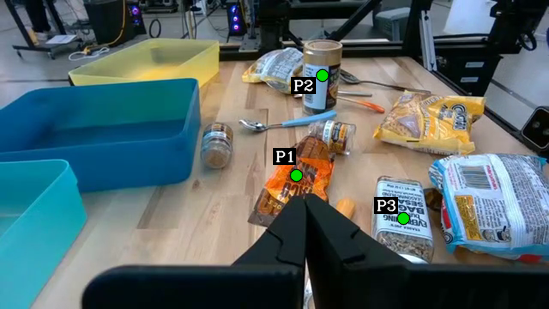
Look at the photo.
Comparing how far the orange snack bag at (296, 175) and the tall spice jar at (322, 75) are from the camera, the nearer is the orange snack bag.
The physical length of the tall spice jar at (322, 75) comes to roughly 112 mm.
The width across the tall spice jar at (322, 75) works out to 56 mm.
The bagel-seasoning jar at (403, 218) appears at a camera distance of 233 mm.
